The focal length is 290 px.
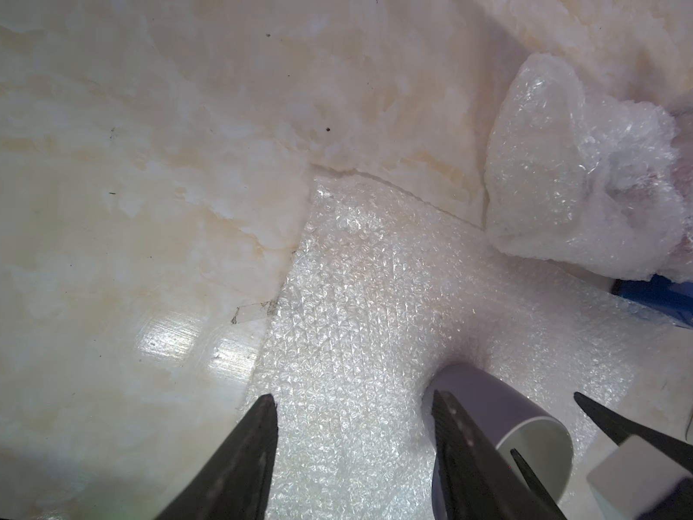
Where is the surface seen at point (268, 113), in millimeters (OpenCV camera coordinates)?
(-56, -99, 209)

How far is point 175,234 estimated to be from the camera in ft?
0.67

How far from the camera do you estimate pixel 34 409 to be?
19.6cm

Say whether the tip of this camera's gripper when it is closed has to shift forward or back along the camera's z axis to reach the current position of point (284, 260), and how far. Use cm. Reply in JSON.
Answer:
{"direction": "forward", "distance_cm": 12.8}

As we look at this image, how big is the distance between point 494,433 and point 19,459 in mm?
322

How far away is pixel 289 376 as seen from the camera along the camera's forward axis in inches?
9.37

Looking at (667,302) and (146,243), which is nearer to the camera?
(146,243)

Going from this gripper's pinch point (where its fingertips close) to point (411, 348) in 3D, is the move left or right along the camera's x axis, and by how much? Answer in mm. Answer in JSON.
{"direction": "right", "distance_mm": 58}

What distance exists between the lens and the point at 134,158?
191 mm

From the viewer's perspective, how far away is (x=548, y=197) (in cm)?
20.7

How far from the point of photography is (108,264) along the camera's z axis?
0.20 m

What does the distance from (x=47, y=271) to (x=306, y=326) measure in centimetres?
17.1

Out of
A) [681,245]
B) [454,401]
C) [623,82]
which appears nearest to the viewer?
[454,401]

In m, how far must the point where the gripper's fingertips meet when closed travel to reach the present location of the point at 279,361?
0.15

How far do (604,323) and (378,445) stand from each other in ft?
0.95

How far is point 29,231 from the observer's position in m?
0.18

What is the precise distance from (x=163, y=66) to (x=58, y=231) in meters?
0.12

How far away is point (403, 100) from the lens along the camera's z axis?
23.4cm

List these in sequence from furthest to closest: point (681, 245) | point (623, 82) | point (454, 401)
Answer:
point (623, 82)
point (681, 245)
point (454, 401)

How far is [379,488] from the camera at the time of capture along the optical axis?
0.903 feet

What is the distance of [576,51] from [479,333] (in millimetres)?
273

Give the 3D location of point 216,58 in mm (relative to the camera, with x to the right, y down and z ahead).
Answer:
(-88, -128, 196)

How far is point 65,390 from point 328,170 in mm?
230

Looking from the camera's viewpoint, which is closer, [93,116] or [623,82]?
[93,116]

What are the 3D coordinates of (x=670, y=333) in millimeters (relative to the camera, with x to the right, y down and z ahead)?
(413, 88, 366)

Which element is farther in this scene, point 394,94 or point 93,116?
point 394,94

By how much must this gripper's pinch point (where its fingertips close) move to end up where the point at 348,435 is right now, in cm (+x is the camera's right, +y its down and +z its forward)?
(0.0, 9.6, 16.3)
